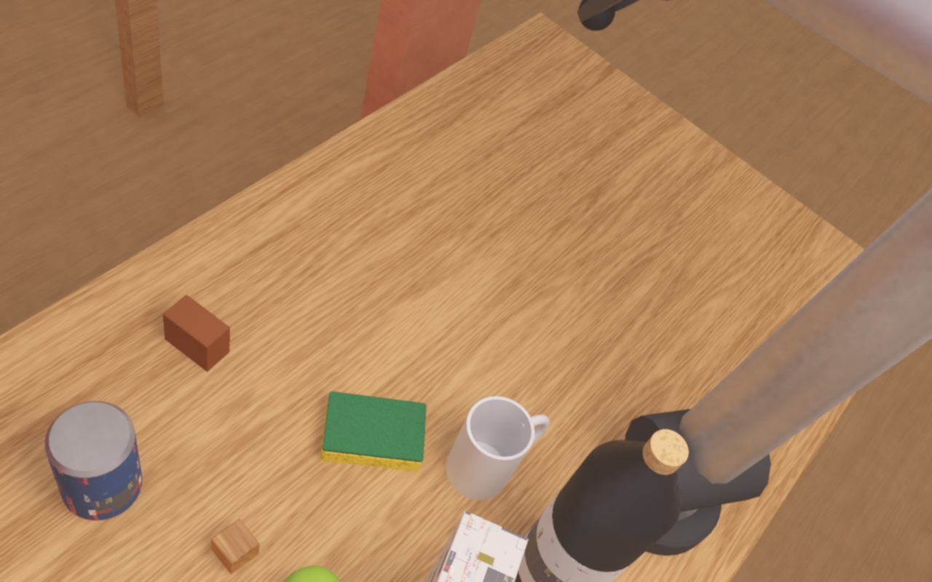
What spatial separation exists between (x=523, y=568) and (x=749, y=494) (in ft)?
0.784

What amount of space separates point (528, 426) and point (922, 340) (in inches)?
15.40

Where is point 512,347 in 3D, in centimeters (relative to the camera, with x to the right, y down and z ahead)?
(5.5, 6.8, 107.7)

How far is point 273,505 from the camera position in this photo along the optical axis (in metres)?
0.901

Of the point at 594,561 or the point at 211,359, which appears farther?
the point at 211,359

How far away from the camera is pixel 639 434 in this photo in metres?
0.911

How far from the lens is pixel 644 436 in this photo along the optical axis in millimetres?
902

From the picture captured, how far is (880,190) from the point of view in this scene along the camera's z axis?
277.1cm

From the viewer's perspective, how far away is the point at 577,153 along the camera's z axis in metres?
1.297

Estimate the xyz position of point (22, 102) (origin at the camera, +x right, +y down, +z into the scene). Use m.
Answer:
(-1.095, -0.465, 2.220)

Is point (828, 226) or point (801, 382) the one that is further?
point (828, 226)

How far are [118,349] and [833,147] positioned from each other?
97.73 inches

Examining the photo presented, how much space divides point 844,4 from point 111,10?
230.1cm

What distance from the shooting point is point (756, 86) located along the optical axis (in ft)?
9.641

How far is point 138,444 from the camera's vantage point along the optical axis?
907 mm

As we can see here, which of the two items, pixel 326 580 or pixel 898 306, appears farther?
pixel 326 580

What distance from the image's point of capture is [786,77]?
9.853ft
